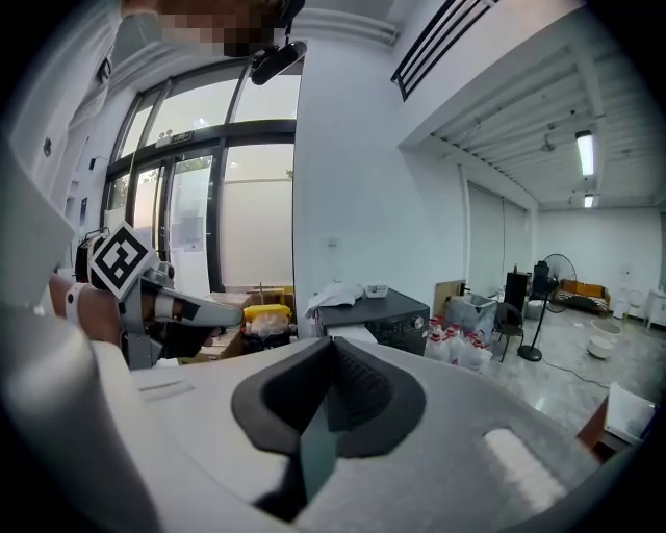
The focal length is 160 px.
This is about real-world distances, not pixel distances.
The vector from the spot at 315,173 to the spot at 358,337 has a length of 4.6 feet.
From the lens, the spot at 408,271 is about 5.3 feet away.
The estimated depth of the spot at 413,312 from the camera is 2.4 feet.
